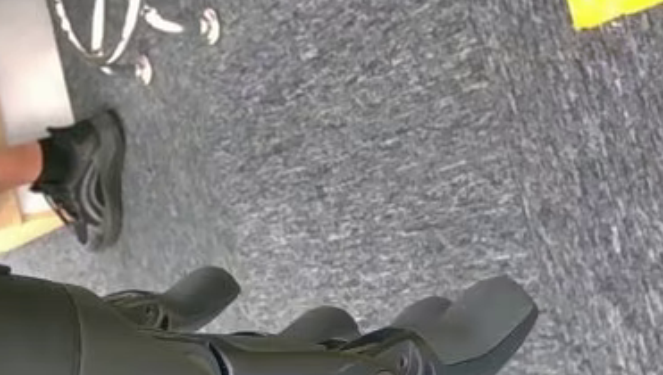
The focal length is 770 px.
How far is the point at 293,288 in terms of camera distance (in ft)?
3.88

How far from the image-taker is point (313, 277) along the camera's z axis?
113.8 cm

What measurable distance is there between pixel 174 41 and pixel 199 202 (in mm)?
284

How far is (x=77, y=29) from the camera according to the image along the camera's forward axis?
4.978 ft

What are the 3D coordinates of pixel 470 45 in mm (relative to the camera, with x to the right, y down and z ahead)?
(148, -151, 825)

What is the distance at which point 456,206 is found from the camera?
2.914 feet

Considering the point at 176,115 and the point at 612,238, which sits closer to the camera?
the point at 612,238

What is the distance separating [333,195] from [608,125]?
43.4 cm

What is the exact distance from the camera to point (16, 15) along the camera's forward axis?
5.030 ft

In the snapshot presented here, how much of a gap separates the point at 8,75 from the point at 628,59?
4.045 feet

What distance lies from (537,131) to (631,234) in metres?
0.14

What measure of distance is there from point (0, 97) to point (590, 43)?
1.19 meters

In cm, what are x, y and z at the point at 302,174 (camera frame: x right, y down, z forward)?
(-4.2, -1.9, 110.9)

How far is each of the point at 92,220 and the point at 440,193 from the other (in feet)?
2.91

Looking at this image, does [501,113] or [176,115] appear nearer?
[501,113]

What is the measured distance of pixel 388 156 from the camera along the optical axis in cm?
96.3

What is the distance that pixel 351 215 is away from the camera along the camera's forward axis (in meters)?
1.04

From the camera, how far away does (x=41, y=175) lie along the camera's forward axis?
1.46 metres

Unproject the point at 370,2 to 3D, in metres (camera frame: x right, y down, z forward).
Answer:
(0.047, -0.223, 0.934)

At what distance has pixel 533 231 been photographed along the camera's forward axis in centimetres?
81.0
